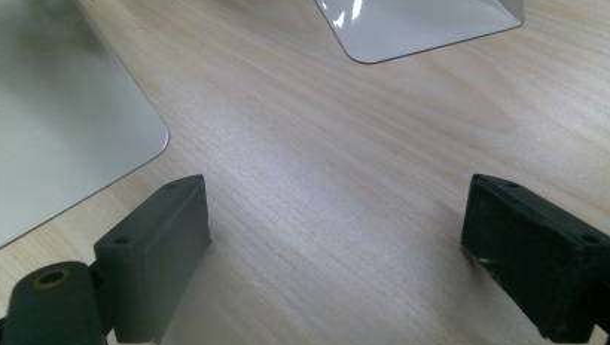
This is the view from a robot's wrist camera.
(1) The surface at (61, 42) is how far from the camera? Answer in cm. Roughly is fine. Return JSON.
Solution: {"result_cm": 15}
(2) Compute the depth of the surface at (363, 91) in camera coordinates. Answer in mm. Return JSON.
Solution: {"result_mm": 132}
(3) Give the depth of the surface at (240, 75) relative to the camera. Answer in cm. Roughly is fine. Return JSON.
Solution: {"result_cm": 14}
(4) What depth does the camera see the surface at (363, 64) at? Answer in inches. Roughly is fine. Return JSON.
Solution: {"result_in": 6}
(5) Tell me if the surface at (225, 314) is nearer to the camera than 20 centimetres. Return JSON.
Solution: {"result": true}
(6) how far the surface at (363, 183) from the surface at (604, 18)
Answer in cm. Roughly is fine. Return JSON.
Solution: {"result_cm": 15}
